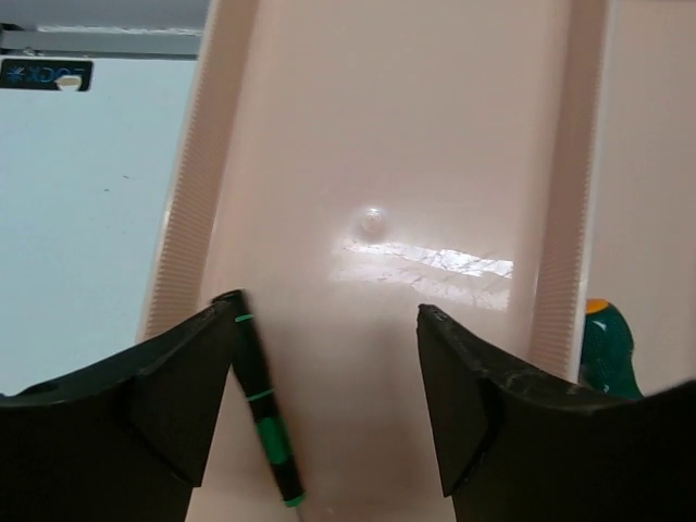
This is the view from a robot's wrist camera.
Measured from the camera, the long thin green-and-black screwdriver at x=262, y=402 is 19.4 cm away.
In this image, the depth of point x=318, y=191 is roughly 21.1 cm.
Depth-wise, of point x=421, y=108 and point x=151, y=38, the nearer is point x=421, y=108.
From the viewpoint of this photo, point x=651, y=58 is 25.3 cm away.
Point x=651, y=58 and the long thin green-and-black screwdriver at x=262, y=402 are 29.6 cm apart.
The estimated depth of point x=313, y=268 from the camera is 20.7 cm.
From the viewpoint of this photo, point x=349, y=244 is 20.6 cm away.
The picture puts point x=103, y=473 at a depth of 7.0 cm.
